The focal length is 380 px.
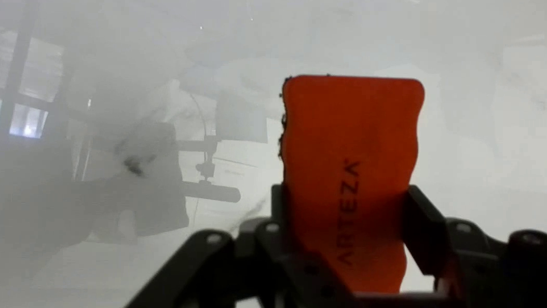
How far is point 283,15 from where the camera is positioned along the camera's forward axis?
344 mm

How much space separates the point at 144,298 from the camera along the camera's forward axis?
9.1 cm

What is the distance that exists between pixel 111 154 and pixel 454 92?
406 millimetres

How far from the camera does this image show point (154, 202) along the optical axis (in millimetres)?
279

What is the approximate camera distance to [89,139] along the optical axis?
0.257 m

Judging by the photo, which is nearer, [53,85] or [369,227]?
[369,227]

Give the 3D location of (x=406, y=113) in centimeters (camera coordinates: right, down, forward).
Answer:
(5.2, -1.6, 14.9)

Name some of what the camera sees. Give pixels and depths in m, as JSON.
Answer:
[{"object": "eraser", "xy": [374, 149], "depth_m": 0.150}]

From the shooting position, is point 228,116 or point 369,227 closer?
point 369,227

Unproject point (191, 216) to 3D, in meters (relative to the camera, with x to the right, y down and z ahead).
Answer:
(-0.063, 0.048, 0.294)

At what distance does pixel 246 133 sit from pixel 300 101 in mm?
176

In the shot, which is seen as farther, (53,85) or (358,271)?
(53,85)

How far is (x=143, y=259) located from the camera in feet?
0.895

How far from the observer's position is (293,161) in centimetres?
15.1

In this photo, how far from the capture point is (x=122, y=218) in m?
0.267

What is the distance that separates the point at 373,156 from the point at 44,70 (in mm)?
214

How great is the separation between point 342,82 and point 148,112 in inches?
6.96

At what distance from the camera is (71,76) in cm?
25.3
